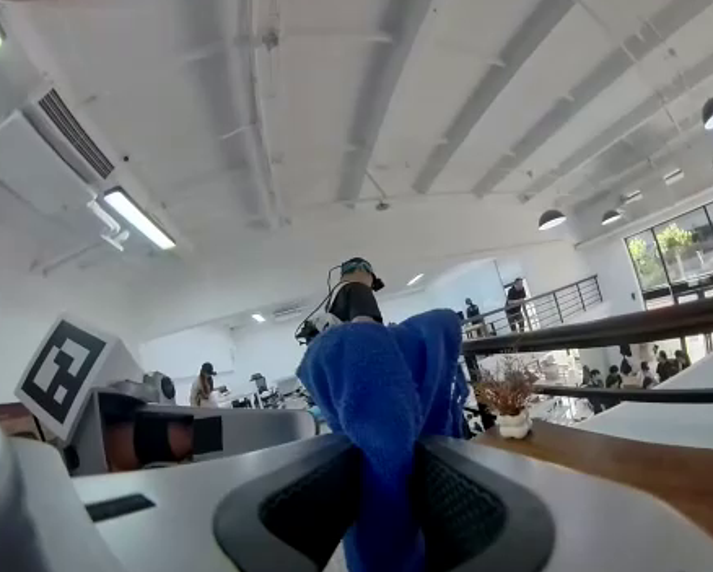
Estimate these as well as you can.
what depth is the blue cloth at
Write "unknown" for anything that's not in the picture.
Approx. 0.09 metres.
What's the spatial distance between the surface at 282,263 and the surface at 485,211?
Approx. 4.28 metres.
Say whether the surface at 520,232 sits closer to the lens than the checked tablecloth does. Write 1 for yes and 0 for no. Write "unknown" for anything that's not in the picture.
unknown
